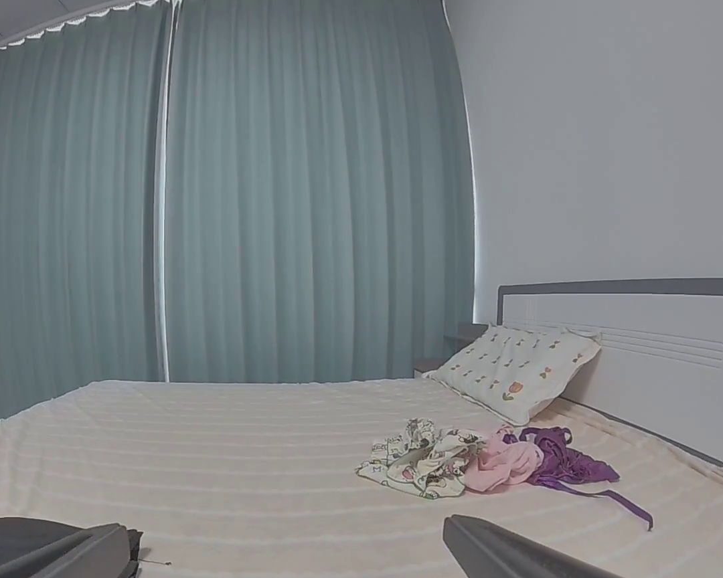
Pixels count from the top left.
In this picture, how far from the camera is the spot at <559, 308> in feet? A rough figure will do. Return JSON. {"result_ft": 4}
Distance of the spot at <207, 173> from the lens in feet? A rough figure will do. Return JSON. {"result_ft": 6}
How far from the camera would you say the spot at <559, 348> is in feet? A rough figure will do. Return JSON. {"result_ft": 4}
2 ft: is the spot at <549, 235> farther than that from the camera? Return JSON. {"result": true}
Under 10 ft from the camera, the spot at <505, 224>? Return JSON. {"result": true}
What depth does the camera see the spot at <146, 307> at in feet? A rough figure will do. Return JSON. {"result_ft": 6}
The spot at <549, 235> to the spot at <146, 307>, how far in feet? A rough figure will do. Return JSON. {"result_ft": 7}
How far away from the viewer does the spot at <353, 343> sit in feet? A rough figure will do. Return JSON. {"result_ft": 6}
